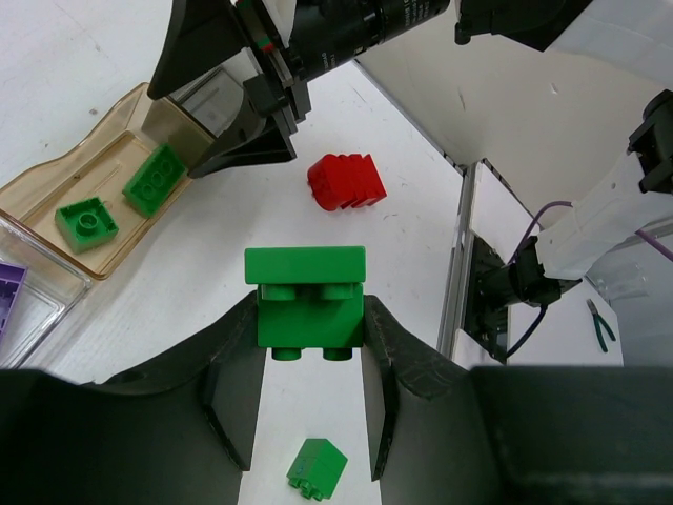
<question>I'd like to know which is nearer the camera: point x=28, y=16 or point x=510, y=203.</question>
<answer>point x=28, y=16</answer>
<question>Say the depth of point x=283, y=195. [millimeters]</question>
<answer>481 millimeters</answer>
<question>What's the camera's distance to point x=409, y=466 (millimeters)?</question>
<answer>63 millimeters</answer>
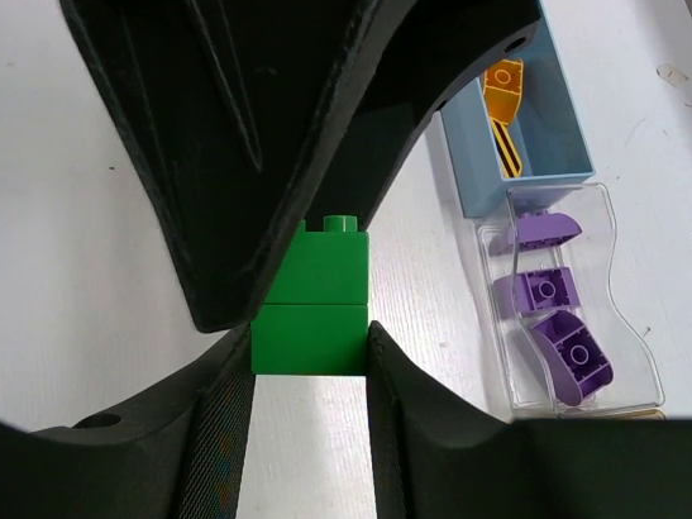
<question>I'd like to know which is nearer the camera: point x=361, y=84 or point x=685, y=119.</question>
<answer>point x=361, y=84</answer>
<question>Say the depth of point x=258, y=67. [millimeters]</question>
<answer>92 millimeters</answer>
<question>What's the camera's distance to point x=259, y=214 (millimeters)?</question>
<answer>96 millimeters</answer>
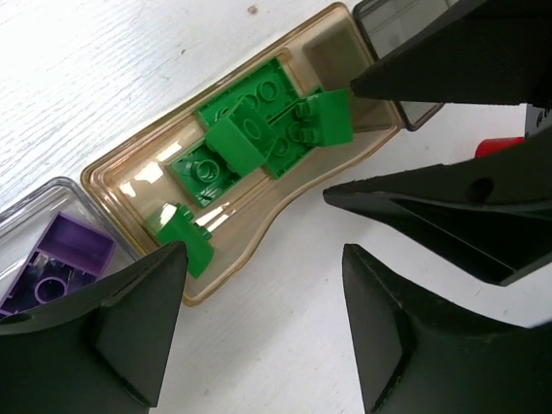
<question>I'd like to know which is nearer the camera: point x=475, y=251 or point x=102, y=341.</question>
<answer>point x=102, y=341</answer>
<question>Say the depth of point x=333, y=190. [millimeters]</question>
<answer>165 millimeters</answer>
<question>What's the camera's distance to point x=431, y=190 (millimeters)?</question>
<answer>124 millimeters</answer>
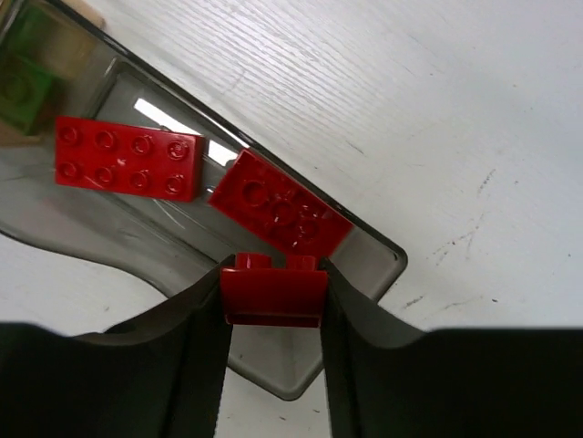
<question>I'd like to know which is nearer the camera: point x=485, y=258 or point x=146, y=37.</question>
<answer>point x=146, y=37</answer>
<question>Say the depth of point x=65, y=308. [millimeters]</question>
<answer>202 millimeters</answer>
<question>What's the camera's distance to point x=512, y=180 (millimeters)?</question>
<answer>198 millimeters</answer>
